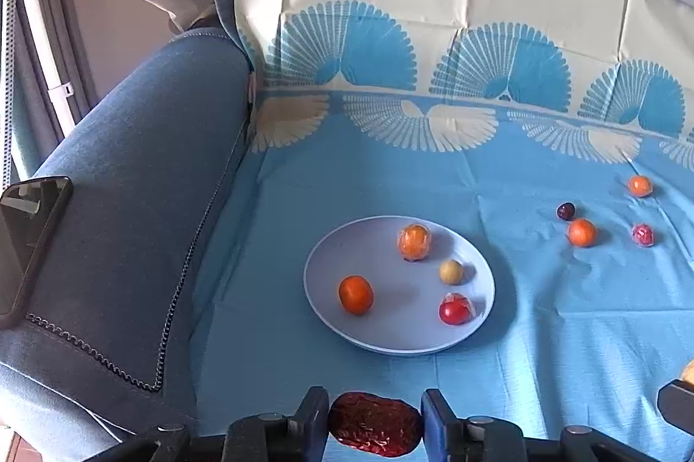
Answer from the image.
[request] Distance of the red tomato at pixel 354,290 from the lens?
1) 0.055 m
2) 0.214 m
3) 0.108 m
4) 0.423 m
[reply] 4
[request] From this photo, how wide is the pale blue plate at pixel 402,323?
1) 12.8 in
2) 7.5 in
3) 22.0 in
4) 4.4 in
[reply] 2
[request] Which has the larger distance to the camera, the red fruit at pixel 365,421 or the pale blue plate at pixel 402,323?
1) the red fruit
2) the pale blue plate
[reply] 2
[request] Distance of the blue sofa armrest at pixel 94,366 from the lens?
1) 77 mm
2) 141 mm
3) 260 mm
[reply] 3
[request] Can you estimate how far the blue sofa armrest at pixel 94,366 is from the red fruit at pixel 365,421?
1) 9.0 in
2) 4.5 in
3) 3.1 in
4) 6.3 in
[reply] 1
